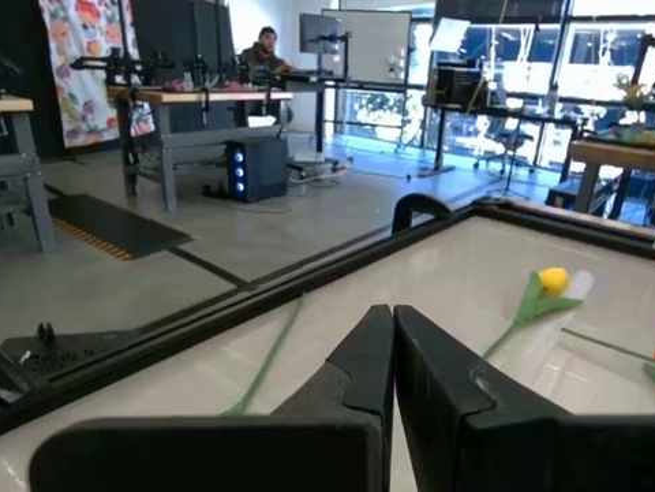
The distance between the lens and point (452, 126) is 4.9 m.
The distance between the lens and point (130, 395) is 0.3 m.
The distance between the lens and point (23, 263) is 2.4 m.
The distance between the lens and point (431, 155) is 5.1 m.
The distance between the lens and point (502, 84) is 4.4 m.
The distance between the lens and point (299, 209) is 3.5 m.
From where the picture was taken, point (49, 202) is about 3.4 m away.
